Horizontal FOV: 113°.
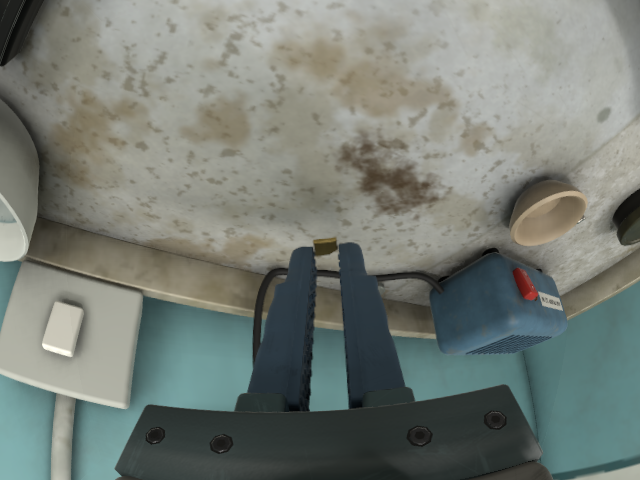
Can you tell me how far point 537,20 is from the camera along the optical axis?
91mm

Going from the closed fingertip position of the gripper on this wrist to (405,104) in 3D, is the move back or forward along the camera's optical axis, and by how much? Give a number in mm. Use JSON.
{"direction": "back", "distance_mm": 34}

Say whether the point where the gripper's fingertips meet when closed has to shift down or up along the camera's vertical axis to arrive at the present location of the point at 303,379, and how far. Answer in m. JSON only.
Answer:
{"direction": "down", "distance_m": 0.028}

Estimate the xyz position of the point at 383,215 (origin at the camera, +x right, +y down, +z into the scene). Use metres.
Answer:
(0.041, -0.016, 0.204)

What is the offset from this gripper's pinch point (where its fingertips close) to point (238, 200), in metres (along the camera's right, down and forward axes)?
(-0.052, -0.033, 0.018)

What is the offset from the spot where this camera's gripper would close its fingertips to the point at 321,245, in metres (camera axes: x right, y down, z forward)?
(-0.003, -0.007, -0.006)

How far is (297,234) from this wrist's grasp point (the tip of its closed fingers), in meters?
0.055

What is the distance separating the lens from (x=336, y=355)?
30.9cm

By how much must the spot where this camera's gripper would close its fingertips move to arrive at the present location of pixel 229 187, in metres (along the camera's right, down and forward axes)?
(-0.055, -0.040, 0.008)

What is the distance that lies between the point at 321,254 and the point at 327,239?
1.3 cm

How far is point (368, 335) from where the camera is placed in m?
0.093

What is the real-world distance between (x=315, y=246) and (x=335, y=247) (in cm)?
1.0

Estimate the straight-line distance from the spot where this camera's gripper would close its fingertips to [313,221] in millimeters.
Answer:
45

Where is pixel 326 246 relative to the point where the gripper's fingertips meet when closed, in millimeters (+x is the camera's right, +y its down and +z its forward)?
(-1, -7, -5)

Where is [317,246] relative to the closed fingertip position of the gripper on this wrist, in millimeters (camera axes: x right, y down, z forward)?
(-5, -7, -5)

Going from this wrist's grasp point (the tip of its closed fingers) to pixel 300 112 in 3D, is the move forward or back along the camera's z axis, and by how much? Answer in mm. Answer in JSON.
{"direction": "back", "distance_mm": 31}

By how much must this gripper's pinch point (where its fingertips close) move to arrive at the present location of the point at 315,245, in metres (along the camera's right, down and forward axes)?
(-0.006, -0.007, -0.006)

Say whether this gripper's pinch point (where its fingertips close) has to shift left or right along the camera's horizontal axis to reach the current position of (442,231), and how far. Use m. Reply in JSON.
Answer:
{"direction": "right", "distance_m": 0.085}

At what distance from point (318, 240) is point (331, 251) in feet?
0.037

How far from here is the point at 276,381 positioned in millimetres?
79
